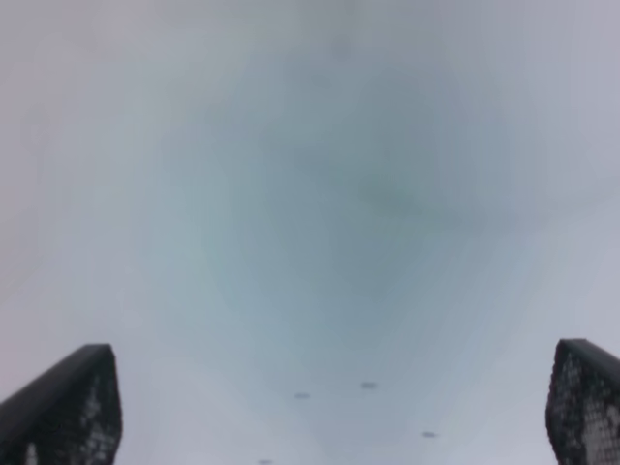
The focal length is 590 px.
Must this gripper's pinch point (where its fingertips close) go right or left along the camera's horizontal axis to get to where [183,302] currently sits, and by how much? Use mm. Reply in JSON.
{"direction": "left", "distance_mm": 61}

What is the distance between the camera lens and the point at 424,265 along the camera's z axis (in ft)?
0.88

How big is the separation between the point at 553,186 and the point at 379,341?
10.4 centimetres

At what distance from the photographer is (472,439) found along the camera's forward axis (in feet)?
0.91

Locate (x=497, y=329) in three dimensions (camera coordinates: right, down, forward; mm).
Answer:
(84, 44, 271)

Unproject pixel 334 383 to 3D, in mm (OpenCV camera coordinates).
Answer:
(10, 69, 274)

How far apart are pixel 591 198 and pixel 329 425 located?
0.514ft

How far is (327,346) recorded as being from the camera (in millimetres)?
272

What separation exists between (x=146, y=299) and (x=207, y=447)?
0.07m

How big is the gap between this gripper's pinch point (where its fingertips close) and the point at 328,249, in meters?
0.15

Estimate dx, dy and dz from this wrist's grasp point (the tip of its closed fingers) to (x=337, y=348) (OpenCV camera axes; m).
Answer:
(0.009, 0.023, 0.152)

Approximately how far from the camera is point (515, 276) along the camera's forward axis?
0.879 ft

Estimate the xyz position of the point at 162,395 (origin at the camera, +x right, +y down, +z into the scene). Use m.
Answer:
(-0.069, 0.075, 0.274)

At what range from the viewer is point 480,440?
27.6 centimetres

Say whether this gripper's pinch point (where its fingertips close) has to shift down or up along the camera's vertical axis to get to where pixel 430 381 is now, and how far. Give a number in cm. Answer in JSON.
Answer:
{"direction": "down", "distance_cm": 3.8}

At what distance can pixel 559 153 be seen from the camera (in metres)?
0.26

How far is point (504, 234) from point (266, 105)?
0.12 metres

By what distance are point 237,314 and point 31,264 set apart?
0.311 ft

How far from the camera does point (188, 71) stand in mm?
258

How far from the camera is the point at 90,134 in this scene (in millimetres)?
261

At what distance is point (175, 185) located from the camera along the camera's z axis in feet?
0.86

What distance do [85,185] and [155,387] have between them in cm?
9.7
